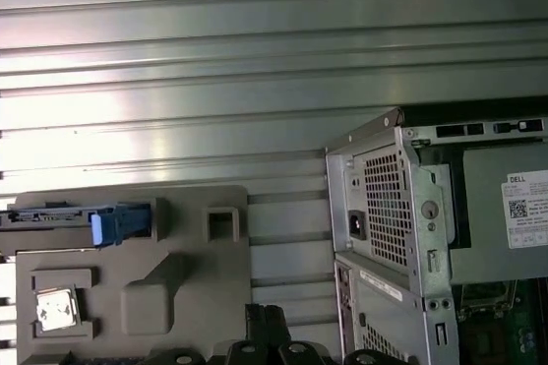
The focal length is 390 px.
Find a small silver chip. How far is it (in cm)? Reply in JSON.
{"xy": [56, 304], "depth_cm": 34.5}
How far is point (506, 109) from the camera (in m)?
0.213
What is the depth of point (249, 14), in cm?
38.4
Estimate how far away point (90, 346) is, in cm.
35.6
